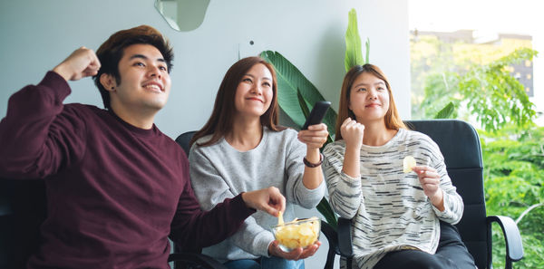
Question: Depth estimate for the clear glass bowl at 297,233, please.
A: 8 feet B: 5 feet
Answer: B

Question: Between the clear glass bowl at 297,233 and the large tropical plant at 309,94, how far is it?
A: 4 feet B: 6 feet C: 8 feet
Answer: A

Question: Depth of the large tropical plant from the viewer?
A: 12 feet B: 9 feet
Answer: B

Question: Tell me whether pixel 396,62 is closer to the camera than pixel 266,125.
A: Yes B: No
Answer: B

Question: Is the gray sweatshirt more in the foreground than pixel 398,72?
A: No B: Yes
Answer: B

